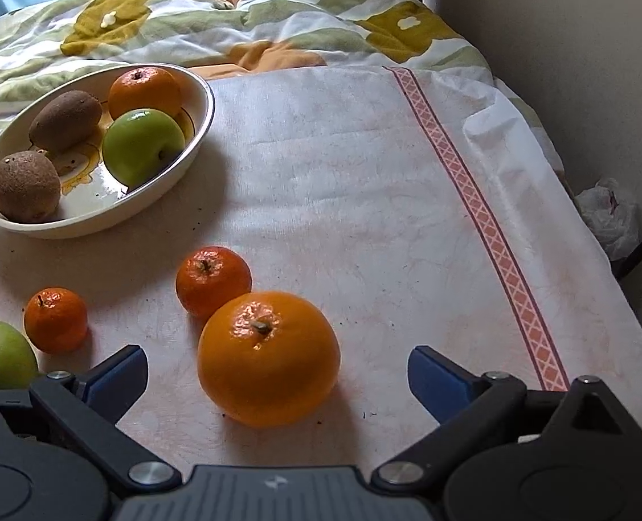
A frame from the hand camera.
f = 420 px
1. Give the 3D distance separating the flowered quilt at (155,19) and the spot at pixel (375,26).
About 0.468m.
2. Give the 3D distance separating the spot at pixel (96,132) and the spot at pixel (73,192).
About 0.073m.
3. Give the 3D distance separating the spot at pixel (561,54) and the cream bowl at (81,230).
About 0.908m.
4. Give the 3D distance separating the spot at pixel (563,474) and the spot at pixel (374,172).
About 0.249m.
